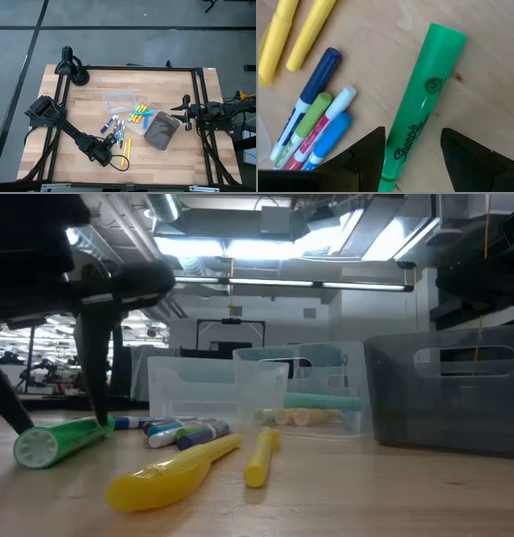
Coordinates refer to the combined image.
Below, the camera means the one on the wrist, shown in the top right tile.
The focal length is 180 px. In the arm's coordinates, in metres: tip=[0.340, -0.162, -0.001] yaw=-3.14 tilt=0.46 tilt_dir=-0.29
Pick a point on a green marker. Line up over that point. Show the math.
Green marker: pixel (422, 107)
Where the gripper would land: (415, 135)
Error right in the picture ≈ 0.008 m
Error up in the picture ≈ 0.020 m
Picture right, in the arm's axes = (cos(yaw), sin(yaw)) = (cos(-3.14), sin(-3.14)) = (-1.000, -0.002)
Picture up, in the arm's axes = (-sin(yaw), cos(yaw)) = (0.002, -1.000)
Move = error right × picture right + error up × picture up = 0.008 × (-1.000, -0.002) + 0.020 × (0.002, -1.000) = (-0.008, -0.020) m
Goal = tip + move = (0.340, -0.162) + (-0.008, -0.020) = (0.332, -0.182) m
Length of the move = √((-0.008)² + (-0.020)²) = 0.022 m
Already lined up (within 0.02 m)? 0.022 ≥ 0.02, so no
